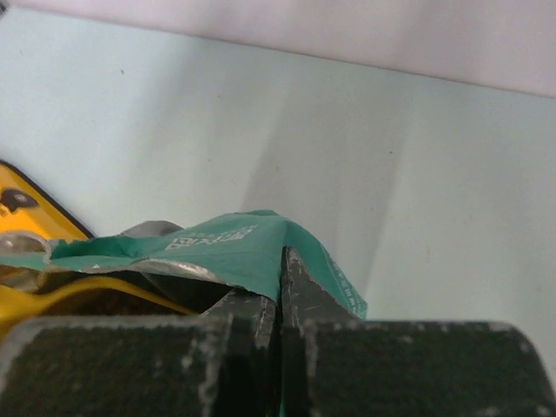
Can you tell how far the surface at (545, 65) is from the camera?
549 millimeters from the camera.

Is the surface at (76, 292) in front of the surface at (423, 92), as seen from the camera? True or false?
True

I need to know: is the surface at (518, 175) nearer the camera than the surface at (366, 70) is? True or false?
True

